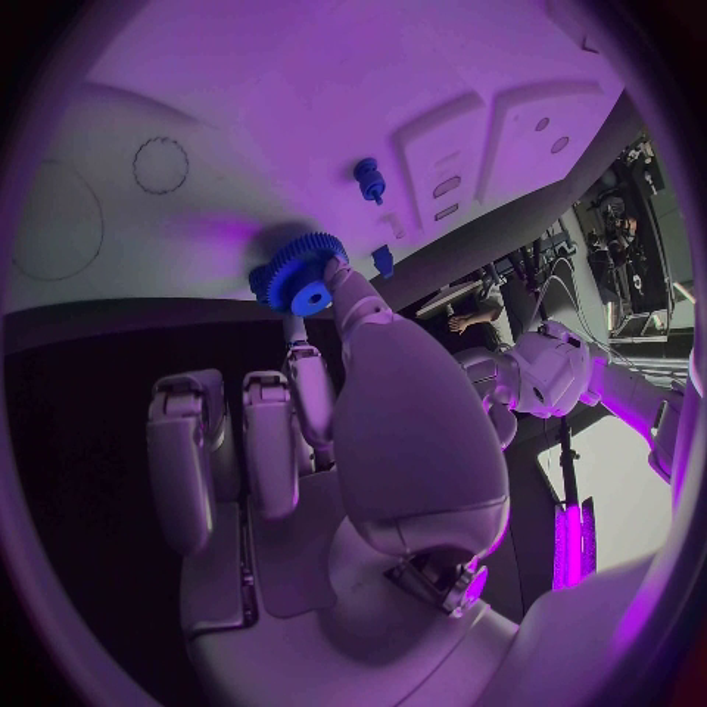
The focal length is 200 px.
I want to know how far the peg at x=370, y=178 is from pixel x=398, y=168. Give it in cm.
Best guess: 2.7 centimeters.
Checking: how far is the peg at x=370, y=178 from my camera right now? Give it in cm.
9.0 centimeters.
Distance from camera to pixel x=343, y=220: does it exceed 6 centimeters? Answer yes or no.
Yes.
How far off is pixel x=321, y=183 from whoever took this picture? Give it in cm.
The camera is 9.3 centimeters from pixel x=321, y=183.
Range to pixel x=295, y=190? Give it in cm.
9.1 centimeters from the camera.
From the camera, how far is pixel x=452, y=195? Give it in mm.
Estimated at 128 millimeters.
